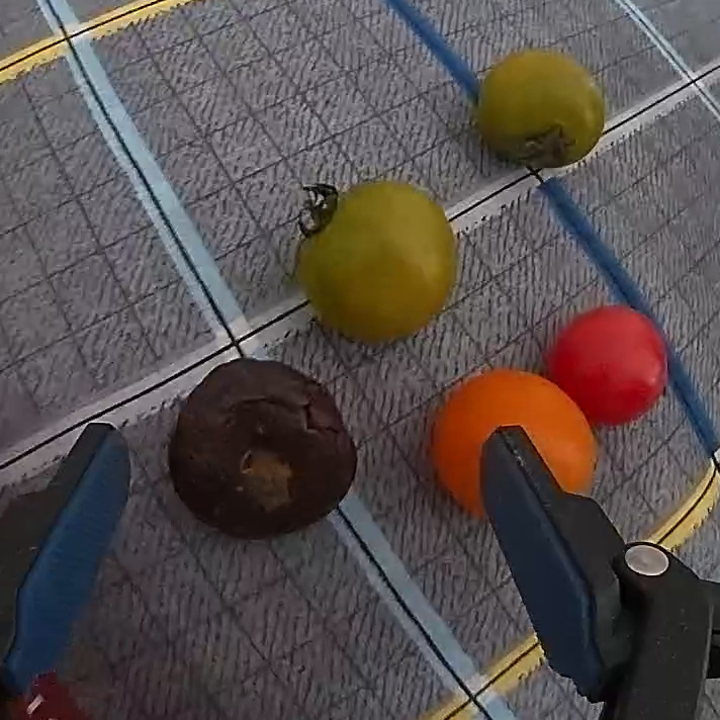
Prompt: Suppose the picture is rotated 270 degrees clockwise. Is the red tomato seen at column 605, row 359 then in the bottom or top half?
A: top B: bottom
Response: A

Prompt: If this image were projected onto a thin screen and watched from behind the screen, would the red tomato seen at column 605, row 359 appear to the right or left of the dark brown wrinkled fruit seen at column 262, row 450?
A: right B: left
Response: B

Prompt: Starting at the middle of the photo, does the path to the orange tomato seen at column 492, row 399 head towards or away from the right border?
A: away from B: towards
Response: B

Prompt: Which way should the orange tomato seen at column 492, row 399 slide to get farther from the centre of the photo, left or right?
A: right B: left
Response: A

